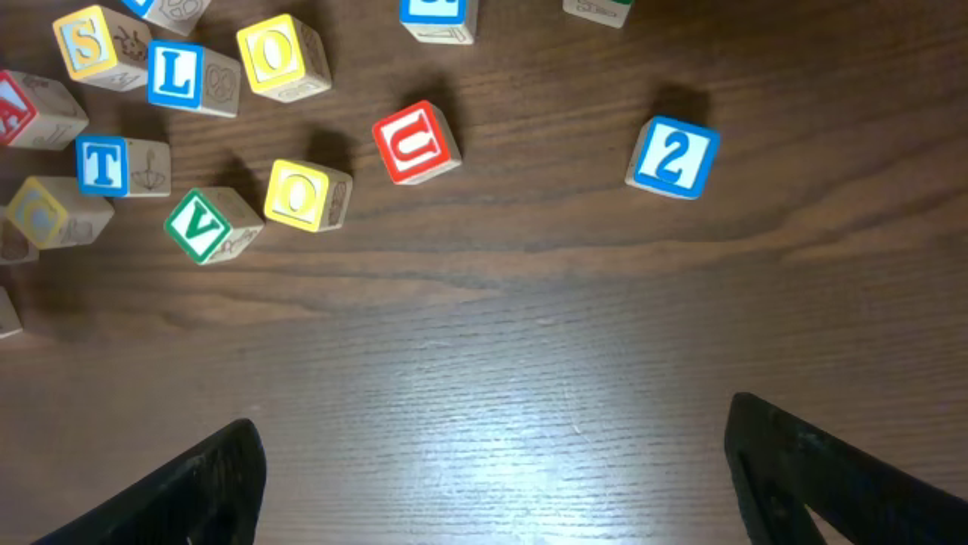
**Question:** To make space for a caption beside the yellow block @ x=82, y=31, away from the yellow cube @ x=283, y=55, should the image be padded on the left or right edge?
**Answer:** left

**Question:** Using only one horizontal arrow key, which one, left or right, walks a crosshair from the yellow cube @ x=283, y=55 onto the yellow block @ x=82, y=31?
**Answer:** left

